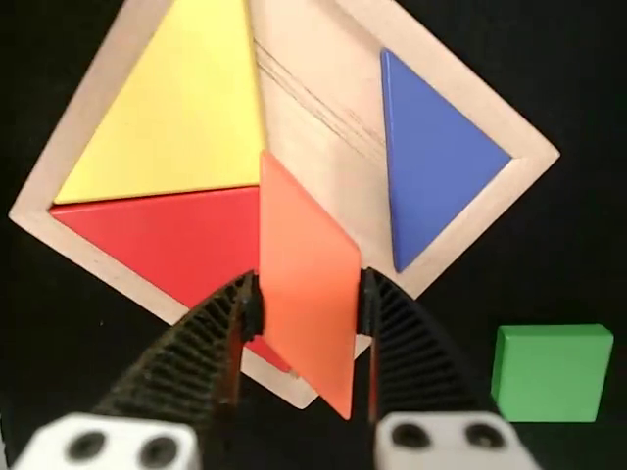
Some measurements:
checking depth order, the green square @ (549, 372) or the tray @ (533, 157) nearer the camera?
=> The tray is nearer the lens.
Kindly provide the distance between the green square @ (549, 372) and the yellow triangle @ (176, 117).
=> Roughly 145 millimeters in a straight line.
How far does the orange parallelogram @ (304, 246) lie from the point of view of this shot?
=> Somewhere near 123 millimeters.
